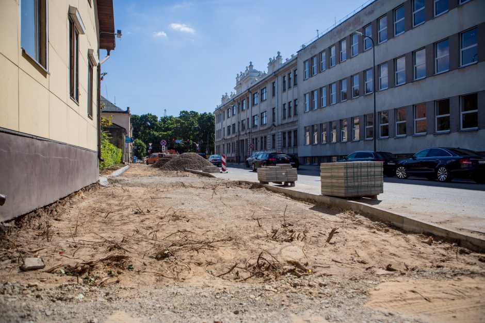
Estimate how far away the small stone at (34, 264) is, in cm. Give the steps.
Opposite edges: (20, 266), (44, 263)
Physical span ≈ 23.8 cm
Span in pixels = sqrt((44 - 20)^2 + (266 - 263)^2) = 24 px
Focal length ≈ 330 px
Distance from the camera = focal length * physical span / span in pixels = 330 * 23.8 / 24 = 327.2 cm
